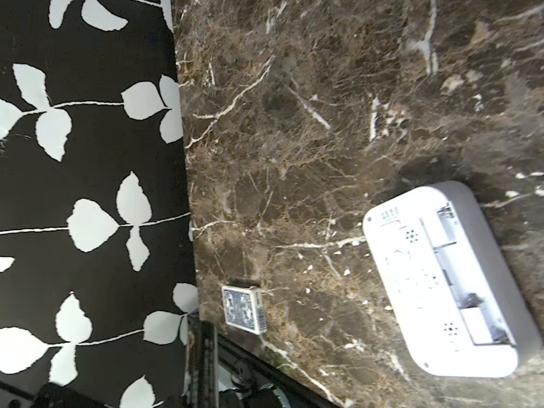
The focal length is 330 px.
**Question:** is the spot at (150, 240) more distant from the lens than the spot at (34, 219)
Answer in JSON.
**Answer:** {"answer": true}

**Question:** Depth estimate for the spot at (226, 239), please. Give it in millimetres. Answer in JSON.
**Answer:** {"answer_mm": 598}

**Question:** Judging by depth only, is the spot at (513, 319) nearer to the viewer than the spot at (22, 89)? Answer in JSON.
**Answer:** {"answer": true}

**Question:** In this image, is the spot at (340, 191) over 700 millimeters away from the camera? Answer in JSON.
**Answer:** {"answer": false}

**Question:** Find the distance between the spot at (455, 237) and the camera. Give it in millimetres. Answer in JSON.
**Answer:** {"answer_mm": 282}

**Question:** Please estimate how far the spot at (34, 219) lies from the spot at (226, 239). Give it in millimetres. Answer in JSON.
**Answer:** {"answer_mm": 356}

